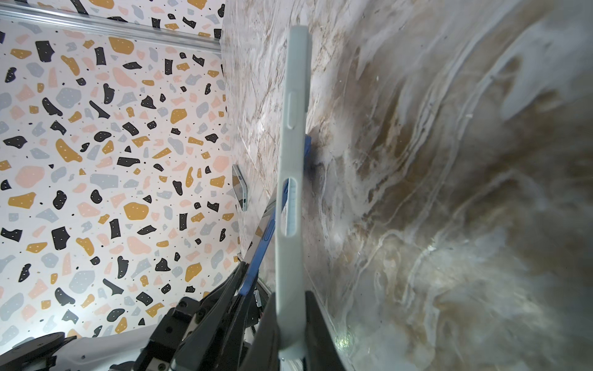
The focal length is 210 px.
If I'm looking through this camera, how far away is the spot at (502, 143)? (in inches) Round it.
~3 inches
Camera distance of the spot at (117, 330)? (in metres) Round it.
~0.61 metres
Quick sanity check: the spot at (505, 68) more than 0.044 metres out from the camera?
Yes
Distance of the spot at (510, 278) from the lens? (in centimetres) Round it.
~9 centimetres
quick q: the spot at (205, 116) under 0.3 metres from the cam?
No
